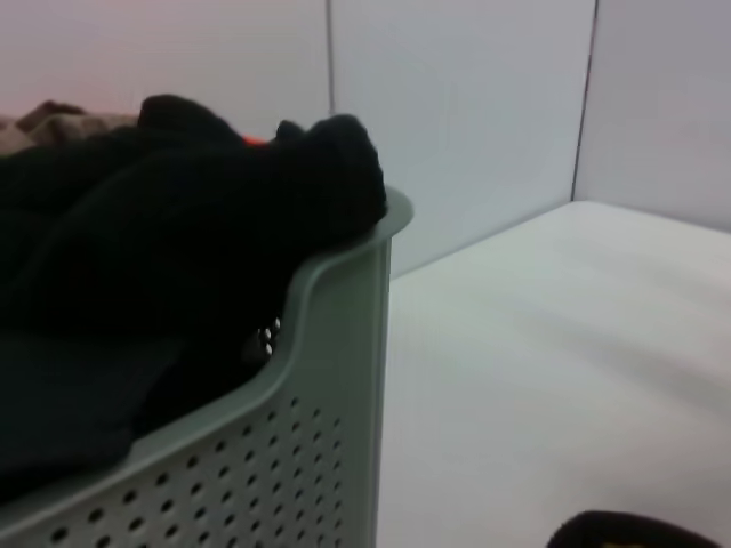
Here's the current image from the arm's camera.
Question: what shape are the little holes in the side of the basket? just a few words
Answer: small and round

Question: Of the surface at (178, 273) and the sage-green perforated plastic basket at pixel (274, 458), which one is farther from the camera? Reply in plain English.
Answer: Probably the sage-green perforated plastic basket at pixel (274, 458).

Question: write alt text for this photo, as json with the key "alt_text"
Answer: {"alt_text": "a grey-green plastic basket piled with dark fabric on a white surface, with white panels behind it"}

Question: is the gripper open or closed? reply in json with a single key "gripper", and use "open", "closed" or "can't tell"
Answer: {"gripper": "can't tell"}

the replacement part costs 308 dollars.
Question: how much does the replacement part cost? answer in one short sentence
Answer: the replacement part costs 308 dollars.

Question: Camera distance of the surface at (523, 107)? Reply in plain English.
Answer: Its depth is about 703 millimetres.

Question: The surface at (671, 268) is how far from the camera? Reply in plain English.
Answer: Around 651 millimetres.

